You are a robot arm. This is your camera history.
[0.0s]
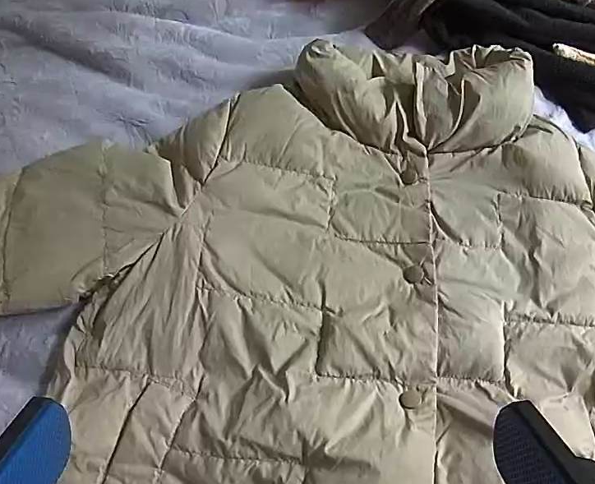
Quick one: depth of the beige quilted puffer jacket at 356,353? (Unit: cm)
Depth: 35.1 cm.
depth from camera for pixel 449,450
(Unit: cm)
Its depth is about 31.0 cm.
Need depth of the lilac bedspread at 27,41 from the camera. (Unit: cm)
That's 60.2 cm.
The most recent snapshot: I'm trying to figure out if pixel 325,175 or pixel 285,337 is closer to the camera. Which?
That would be pixel 285,337.
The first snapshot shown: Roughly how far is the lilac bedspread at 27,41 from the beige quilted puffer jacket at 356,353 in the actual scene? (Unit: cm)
That's roughly 61.3 cm.
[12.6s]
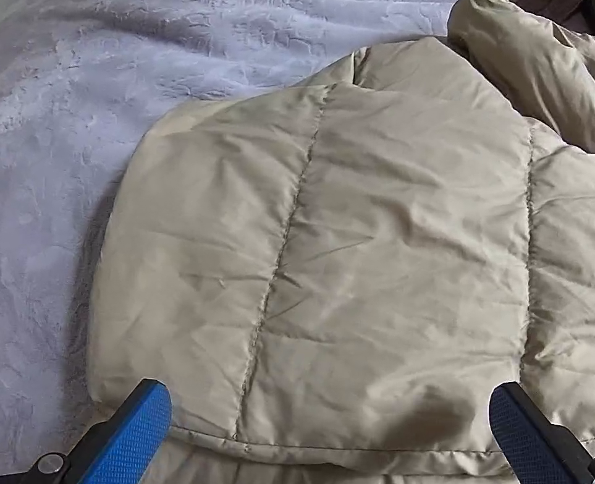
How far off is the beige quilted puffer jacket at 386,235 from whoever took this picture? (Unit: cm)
14.3 cm.
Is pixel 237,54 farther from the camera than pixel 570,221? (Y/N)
Y
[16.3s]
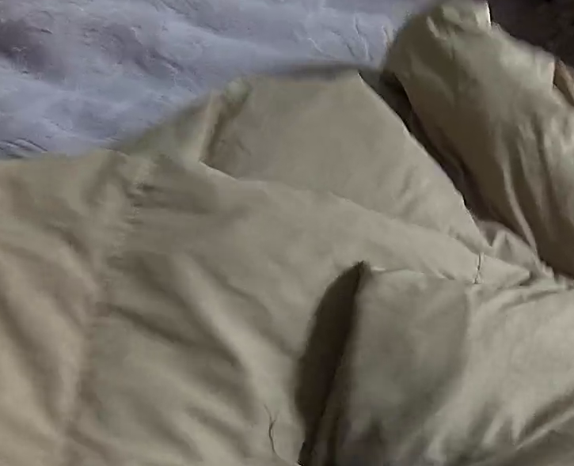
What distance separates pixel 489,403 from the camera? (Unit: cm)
9.8 cm.
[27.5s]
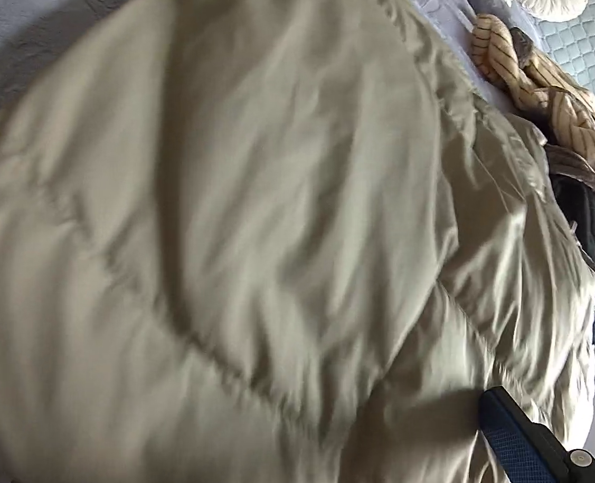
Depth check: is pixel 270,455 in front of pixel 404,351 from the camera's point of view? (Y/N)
Y
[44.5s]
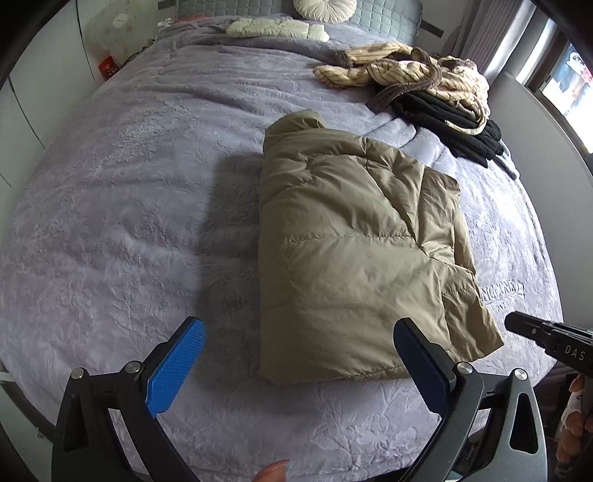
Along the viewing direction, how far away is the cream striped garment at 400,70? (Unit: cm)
The depth is 41.2 cm.
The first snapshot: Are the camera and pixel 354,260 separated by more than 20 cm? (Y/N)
Y
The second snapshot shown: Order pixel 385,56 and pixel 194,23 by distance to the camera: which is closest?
Pixel 385,56 is closer.
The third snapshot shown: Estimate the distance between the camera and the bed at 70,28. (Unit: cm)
It's roughly 27.3 cm from the lens.
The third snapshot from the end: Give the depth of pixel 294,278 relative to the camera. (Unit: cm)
It's roughly 12.0 cm from the lens.
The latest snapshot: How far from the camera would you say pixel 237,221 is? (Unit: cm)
32.4 cm or so.
